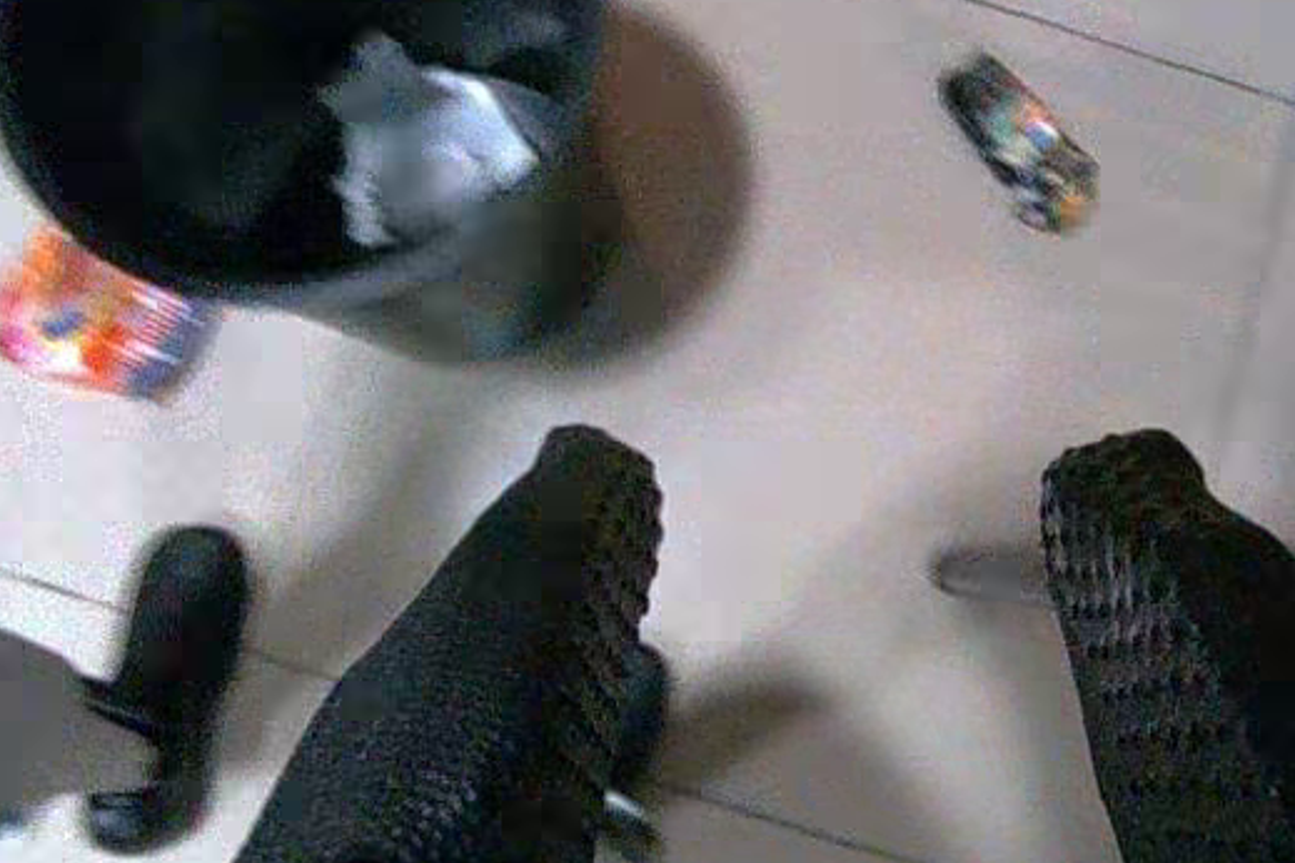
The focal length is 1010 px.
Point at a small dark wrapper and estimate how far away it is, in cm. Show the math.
Position in the image: (1021, 145)
Opposite edges: (969, 59), (1079, 222)
Span in the image = √((1079 − 969)² + (222 − 59)²) = 197 px
Real span ≈ 12.9 cm
Depth = focal length × real span ÷ span in the image = 1010 × 12.9 ÷ 197 = 66.1 cm
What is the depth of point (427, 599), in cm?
7.2
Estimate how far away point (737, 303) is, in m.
0.639
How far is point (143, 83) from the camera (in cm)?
47.1
